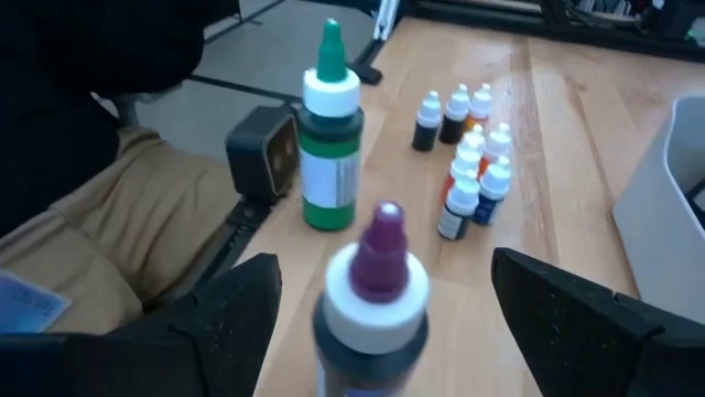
Question: If the camera focused exactly on the green-capped bottle located at [332, 116], would the purple-capped bottle located at [370, 320] be blurred because it lies in front of the focus or behind the focus?
Answer: In front of the focus

Question: Suppose the purple-capped bottle located at [370, 320] and the green-capped bottle located at [332, 116] traded spots. Would the purple-capped bottle located at [370, 320] then be nearer the camera than the green-capped bottle located at [332, 116]?
Answer: No

Question: If you spun the picture half a turn, which of the purple-capped bottle located at [370, 320] or the green-capped bottle located at [332, 116] would sit lower in the frame?
Answer: The green-capped bottle

